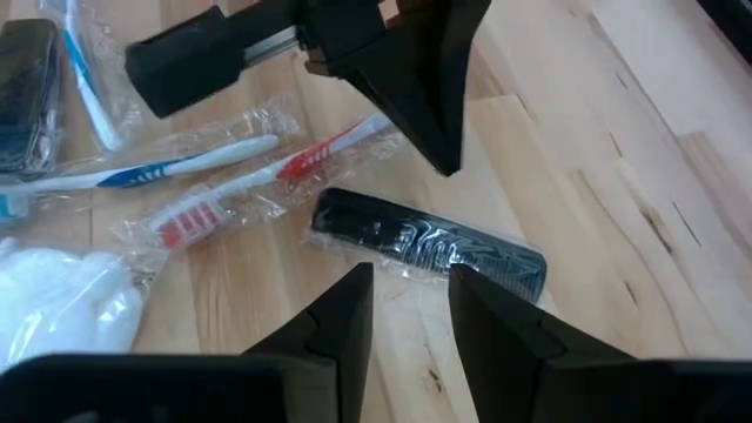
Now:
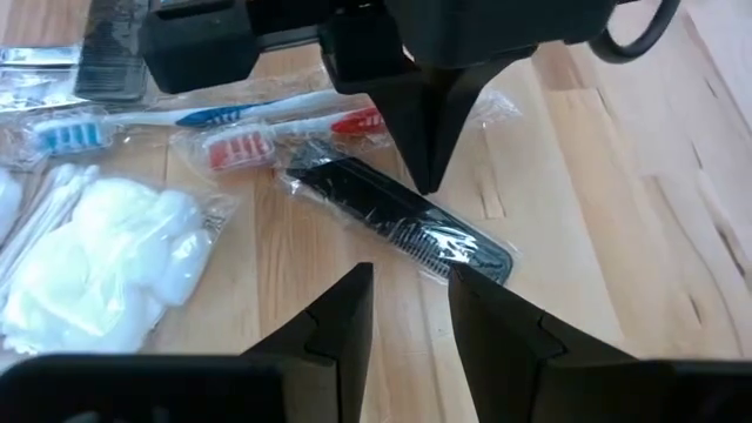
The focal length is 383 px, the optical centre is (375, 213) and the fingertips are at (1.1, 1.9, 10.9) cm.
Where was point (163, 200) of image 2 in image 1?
[87, 264]
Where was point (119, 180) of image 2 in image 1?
[37, 250]
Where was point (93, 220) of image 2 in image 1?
[8, 296]
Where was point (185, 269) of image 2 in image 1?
[116, 332]
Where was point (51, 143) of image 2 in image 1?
out of view
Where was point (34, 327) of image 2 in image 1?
out of view
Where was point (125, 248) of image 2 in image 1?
[43, 321]
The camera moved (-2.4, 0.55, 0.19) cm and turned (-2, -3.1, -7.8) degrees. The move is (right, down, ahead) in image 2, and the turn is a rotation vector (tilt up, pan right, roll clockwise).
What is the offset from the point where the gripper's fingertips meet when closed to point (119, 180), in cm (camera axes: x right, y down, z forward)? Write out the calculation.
Match in image 1: (37, 250)
Lens distortion: small
With the camera's turn undone = (37, 250) rotated by (2, 3.1, 7.8) degrees = (71, 193)
Disparity in x = 71 - 119 = -48 px
Pixels from centre = 71 - 375 = -304 px
Depth = (focal length × move right - pixels from centre × move ahead) / disparity = (383 × (-2.4) - (-304) × 0.19) / (-48) = (-919.2 - (-57.76)) / (-48) = -861.44 / (-48) = 17.9 cm
Right of the camera = (x - centre x) × depth / focal length = (119 - 375) × 17.9 / 383 = -12.0 cm
Down from the camera = (y - centre y) × depth / focal length = (180 - 213) × 17.9 / 383 = -1.5 cm
From the fingertips = (right, down, depth) - fingertips = (-12.0, -1.5, 17.9) - (1.1, 1.9, 10.9) = (-13.1, -3.4, 7.0) cm
Would closing now pinch that exact spot? no
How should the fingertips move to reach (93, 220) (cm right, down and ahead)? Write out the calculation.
Match in image 1: (8, 296)
Lens distortion: small
With the camera's turn undone = (8, 296) rotated by (2, 3.1, 7.8) degrees = (41, 232)
Disparity in x = 41 - 93 = -52 px
Pixels from centre = 41 - 375 = -334 px
Depth = (focal length × move right - pixels from centre × move ahead) / disparity = (383 × (-2.4) - (-334) × 0.19) / (-52) = (-919.2 - (-63.46)) / (-52) = -855.74 / (-52) = 16.5 cm
Right of the camera ≈ -12.3 cm
Down from the camera ≈ 0.3 cm
From the fingertips = (right, down, depth) - fingertips = (-12.3, 0.3, 16.5) - (1.1, 1.9, 10.9) = (-13.4, -1.6, 5.6) cm
Would closing now pinch that exact spot? no
